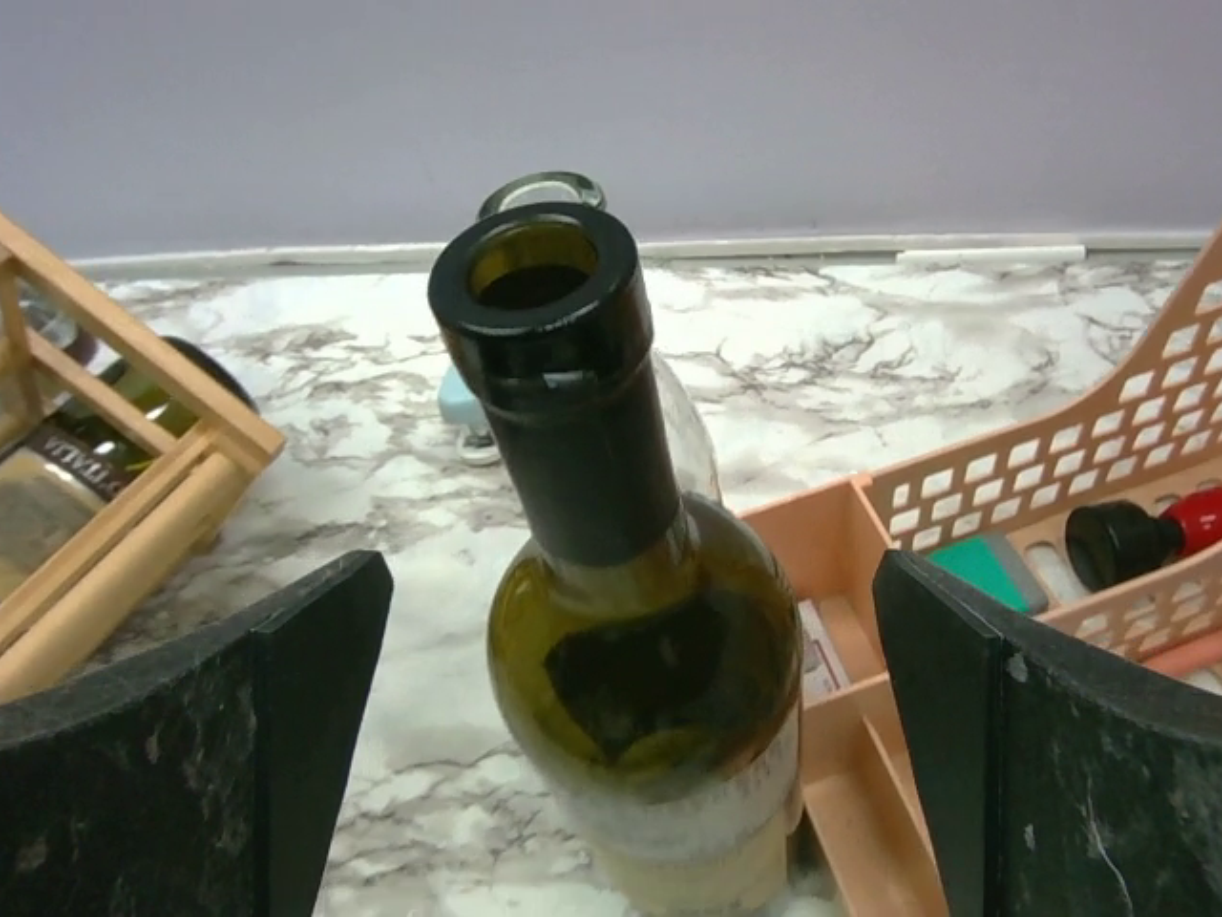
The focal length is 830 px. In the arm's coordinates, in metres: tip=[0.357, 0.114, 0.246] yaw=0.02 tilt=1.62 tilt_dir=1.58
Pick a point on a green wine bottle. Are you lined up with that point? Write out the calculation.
Green wine bottle: at (644, 616)
Spot straight below the gripper: (634, 568)
Error right in the image ≈ -0.002 m
Error up in the image ≈ 0.001 m
Image right, in the arm's axes = (cos(yaw), sin(yaw)) = (cos(0.02), sin(0.02)) = (1.000, 0.020)
Image up, in the arm's axes = (-sin(yaw), cos(yaw)) = (-0.020, 1.000)
Move = error right · image right + error up · image up = -0.002 · (1.000, 0.020) + 0.001 · (-0.020, 1.000) = (-0.002, 0.001) m
Target = tip + move = (0.357, 0.114) + (-0.002, 0.001) = (0.355, 0.115) m
Length of the move = √((-0.002)² + 0.001²) = 0.002 m
Lined up (within 0.02 m)? 0.002 < 0.02, so yes
